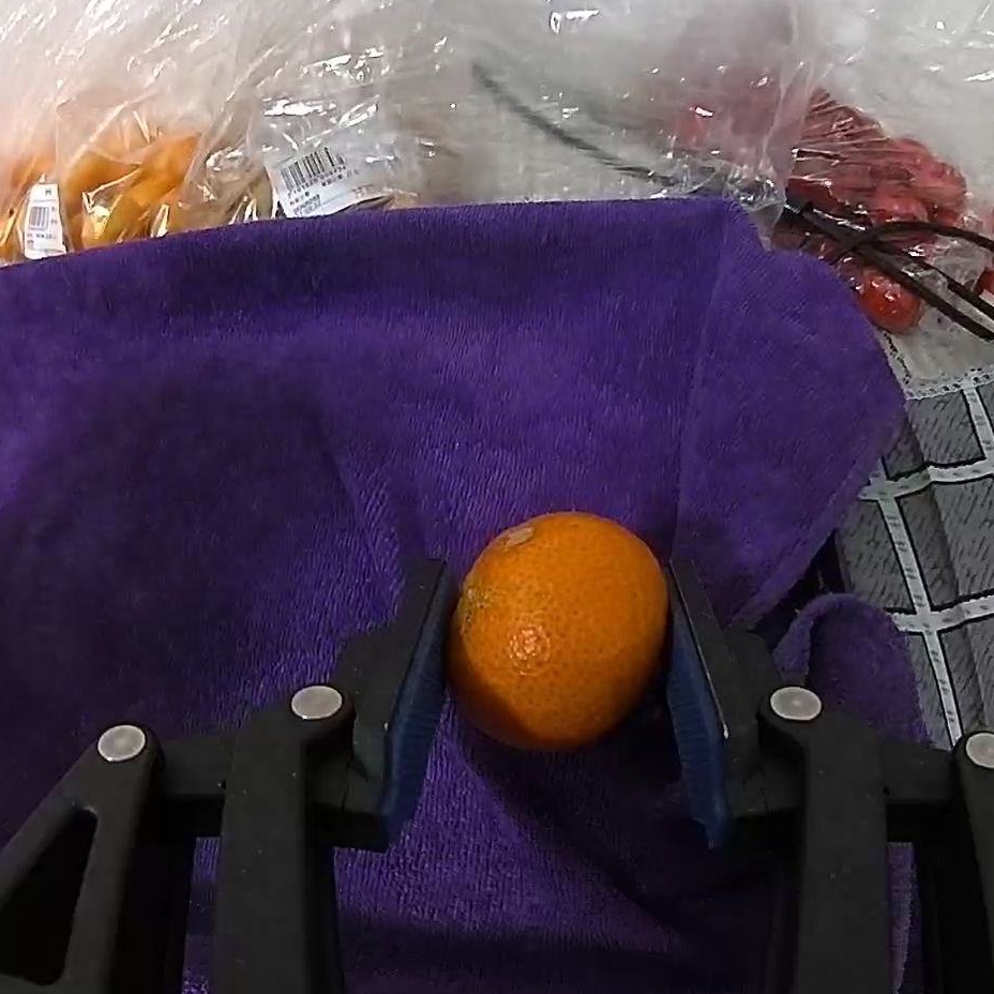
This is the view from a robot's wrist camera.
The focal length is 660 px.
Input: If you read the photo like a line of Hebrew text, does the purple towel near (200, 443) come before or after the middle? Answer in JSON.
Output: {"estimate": "after"}
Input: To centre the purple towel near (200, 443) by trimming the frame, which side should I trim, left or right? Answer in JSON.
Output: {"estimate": "right"}
